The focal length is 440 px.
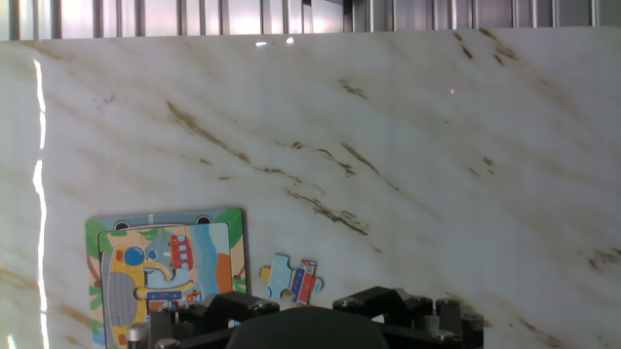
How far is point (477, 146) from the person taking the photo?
42.4 centimetres

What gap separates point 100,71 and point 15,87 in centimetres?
8.2

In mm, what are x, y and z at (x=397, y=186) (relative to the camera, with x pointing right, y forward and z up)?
(84, 424, -12)

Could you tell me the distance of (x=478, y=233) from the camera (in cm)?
42.5

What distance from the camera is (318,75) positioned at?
1.381 feet

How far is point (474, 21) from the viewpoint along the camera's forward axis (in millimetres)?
424

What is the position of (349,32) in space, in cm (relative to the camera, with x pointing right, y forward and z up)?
(3.7, 42.1, 13.6)

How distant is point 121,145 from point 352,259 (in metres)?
0.245

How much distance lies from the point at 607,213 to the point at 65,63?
0.538 m

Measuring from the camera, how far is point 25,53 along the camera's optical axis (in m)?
0.419

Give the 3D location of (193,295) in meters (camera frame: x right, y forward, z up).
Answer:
(-0.110, 0.418, -0.114)

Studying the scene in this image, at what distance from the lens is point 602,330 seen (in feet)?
1.404

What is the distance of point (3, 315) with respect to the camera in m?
0.421

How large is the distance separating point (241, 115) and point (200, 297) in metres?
0.176

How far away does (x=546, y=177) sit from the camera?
42.5cm

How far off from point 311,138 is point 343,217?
0.082 m

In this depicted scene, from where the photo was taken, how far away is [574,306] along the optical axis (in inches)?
16.81

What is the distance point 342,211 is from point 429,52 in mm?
174
